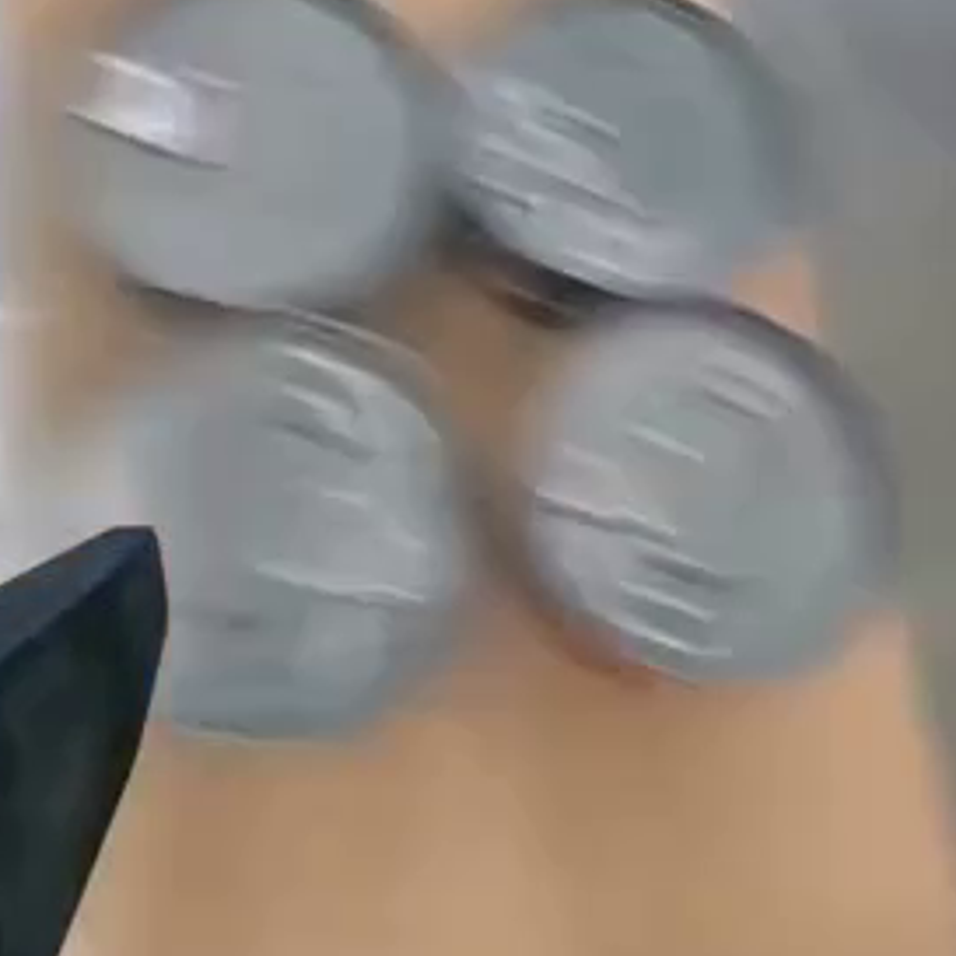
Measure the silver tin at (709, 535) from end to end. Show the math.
Physical size: about 8.3 cm
Endpoints: (709, 302), (709, 681)
Apparent size = 681 - 302 = 379 px
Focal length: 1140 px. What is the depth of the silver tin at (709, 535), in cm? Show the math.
Depth = focal length * physical size / apparent size = 1140 * 8.3 / 379 = 25.0 cm
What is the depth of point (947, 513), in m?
1.43
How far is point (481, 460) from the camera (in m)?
0.27
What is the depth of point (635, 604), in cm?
23.6
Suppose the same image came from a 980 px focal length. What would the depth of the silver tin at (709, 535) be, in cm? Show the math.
Depth = focal length * physical size / apparent size = 980 * 8.3 / 379 = 21.5 cm
